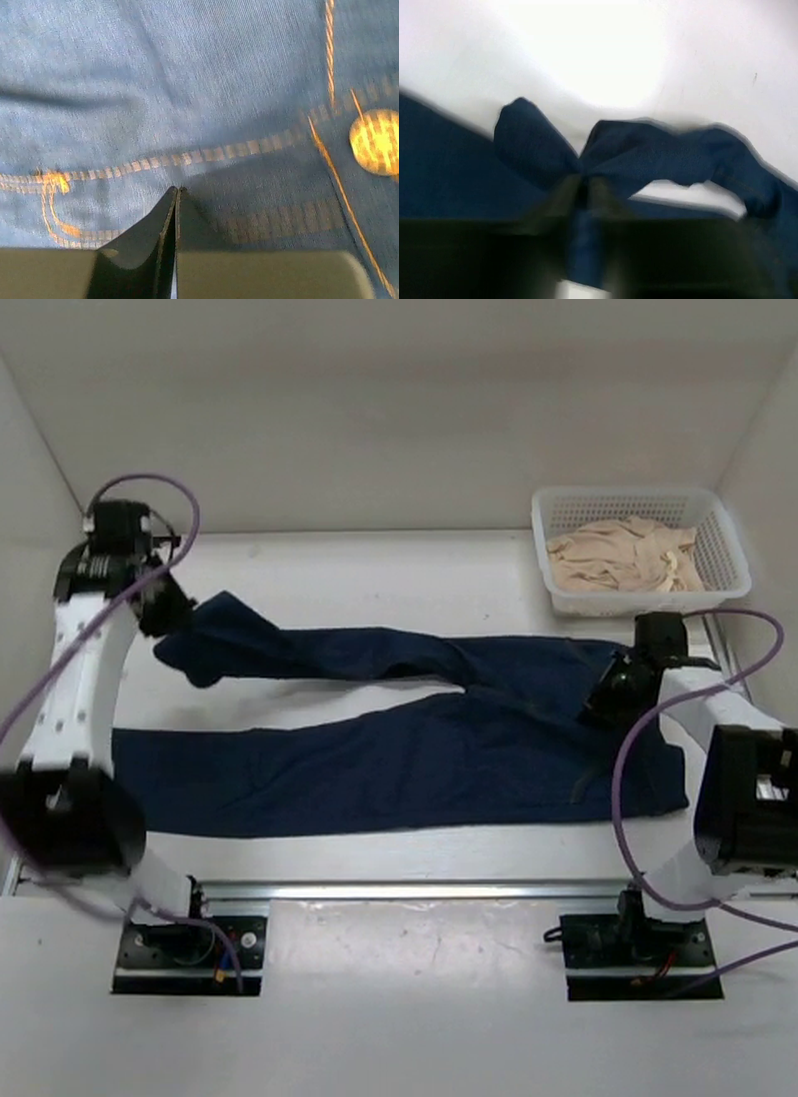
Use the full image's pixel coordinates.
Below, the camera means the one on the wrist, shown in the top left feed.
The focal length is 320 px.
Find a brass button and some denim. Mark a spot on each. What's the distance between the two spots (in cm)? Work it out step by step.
Brass button: pixel (382, 142), depth: about 12.2 cm
Denim: pixel (173, 64), depth: about 13.6 cm
Gap in the image plane: about 8.8 cm
Depth gap = 13.6 - 12.2 = 1.4 cm
Total distance = sqrt(gap in the image plane^2 + depth gap^2) = sqrt(8.8^2 + 1.4^2) = 8.9 cm
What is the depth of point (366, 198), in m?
0.13
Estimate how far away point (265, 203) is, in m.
0.14
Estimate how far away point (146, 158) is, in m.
0.16
